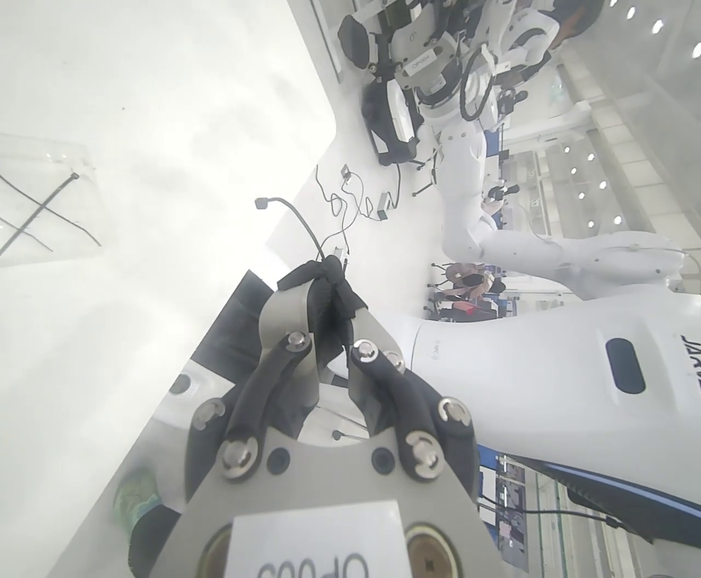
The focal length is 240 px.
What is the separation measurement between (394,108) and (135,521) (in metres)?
2.788

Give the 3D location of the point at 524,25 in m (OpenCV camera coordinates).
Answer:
(1.239, -1.733, 1.615)

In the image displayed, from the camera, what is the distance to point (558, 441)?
311mm

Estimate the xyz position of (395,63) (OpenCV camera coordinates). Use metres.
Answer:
(0.070, -0.269, 0.295)

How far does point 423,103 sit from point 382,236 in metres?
2.230

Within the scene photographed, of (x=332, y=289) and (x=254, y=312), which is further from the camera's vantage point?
(x=254, y=312)

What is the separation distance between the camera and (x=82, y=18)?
9.71 inches

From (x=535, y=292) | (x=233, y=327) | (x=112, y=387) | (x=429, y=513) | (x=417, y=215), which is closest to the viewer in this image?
(x=429, y=513)

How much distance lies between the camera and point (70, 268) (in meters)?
0.241

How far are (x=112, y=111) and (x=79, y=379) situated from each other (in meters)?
0.285

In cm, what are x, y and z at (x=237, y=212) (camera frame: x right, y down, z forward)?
(-16.1, -12.1, 39.3)

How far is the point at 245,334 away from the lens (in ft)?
2.765

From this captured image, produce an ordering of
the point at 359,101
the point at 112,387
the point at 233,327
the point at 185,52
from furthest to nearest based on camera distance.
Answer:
the point at 359,101 → the point at 233,327 → the point at 185,52 → the point at 112,387

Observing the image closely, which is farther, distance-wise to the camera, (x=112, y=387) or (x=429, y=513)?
(x=112, y=387)

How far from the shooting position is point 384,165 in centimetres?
247.0

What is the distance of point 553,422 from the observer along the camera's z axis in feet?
1.040

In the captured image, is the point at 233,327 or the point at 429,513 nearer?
the point at 429,513

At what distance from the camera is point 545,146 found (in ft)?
16.244

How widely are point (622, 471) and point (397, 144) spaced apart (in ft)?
8.179

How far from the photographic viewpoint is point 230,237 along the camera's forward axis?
0.383 m

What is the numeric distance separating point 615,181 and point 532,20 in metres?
4.333

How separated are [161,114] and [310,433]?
1.772m

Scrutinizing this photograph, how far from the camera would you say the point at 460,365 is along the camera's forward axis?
408 millimetres
